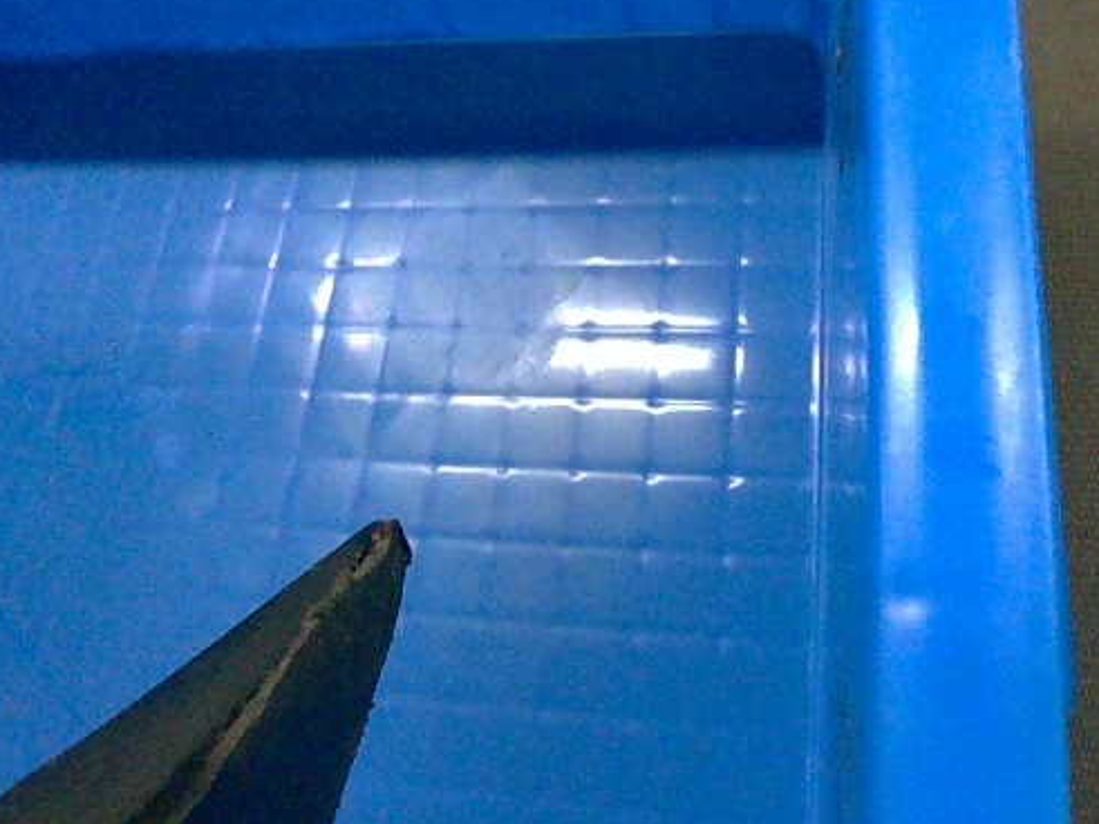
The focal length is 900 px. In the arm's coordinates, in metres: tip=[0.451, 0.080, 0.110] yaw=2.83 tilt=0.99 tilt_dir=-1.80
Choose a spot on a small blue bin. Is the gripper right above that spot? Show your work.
Small blue bin: at (515, 173)
Spot straight below the gripper: (784, 675)
Offset right in the image ≈ -0.079 m
Offset up in the image ≈ 0.147 m
Image right, in the arm's axes = (cos(yaw), sin(yaw)) = (cos(2.83), sin(2.83)) = (-0.952, 0.307)
Image up, in the arm's axes = (-sin(yaw), cos(yaw)) = (-0.307, -0.952)
Move = offset right * image right + offset up * image up = -0.079 * (-0.952, 0.307) + 0.147 * (-0.307, -0.952) = (0.030, -0.164) m
Target = tip + move = (0.451, 0.080) + (0.030, -0.164) = (0.481, -0.084) m
Distance to move = sqrt(0.030^2 + (-0.164)^2) = 0.167 m
Lined up (within 0.02 m)? 0.167 >= 0.02, so no
